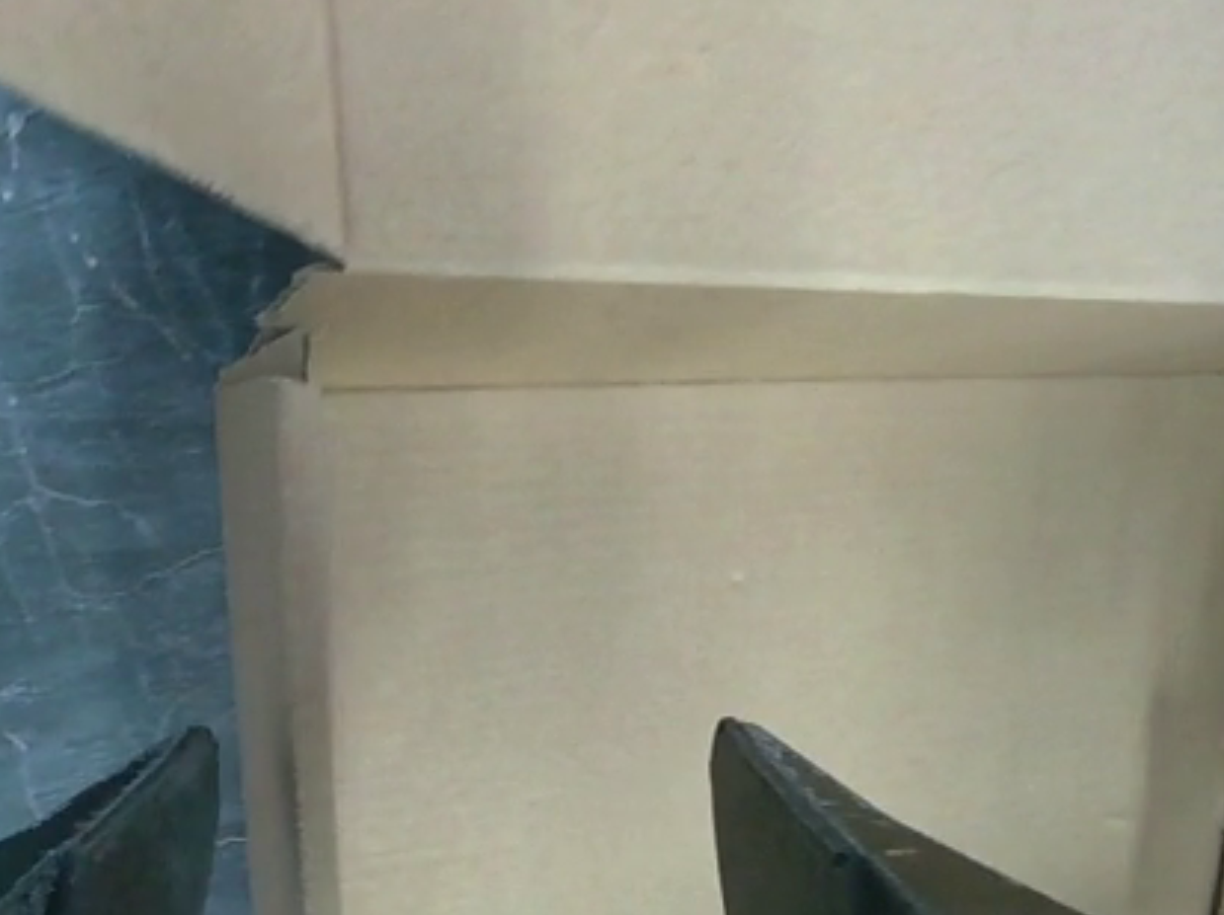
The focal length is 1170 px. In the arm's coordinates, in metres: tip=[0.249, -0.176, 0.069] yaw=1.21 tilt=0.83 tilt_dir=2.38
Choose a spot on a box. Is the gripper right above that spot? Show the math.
Box: at (852, 339)
Where the gripper would land: (331, 678)
Offset right in the picture ≈ 0.081 m
Offset up in the picture ≈ 0.057 m
Picture right, in the arm's axes = (cos(yaw), sin(yaw)) = (cos(1.21), sin(1.21)) = (0.353, 0.936)
Picture up, in the arm's axes = (-sin(yaw), cos(yaw)) = (-0.936, 0.353)
Move = offset right · picture right + offset up · picture up = 0.081 · (0.353, 0.936) + 0.057 · (-0.936, 0.353) = (-0.025, 0.096) m
New position = tip + move = (0.249, -0.176) + (-0.025, 0.096) = (0.224, -0.080) m
Distance to move = √((-0.025)² + 0.096²) = 0.099 m
Lined up (within 0.02 m)? 0.099 ≥ 0.02, so no
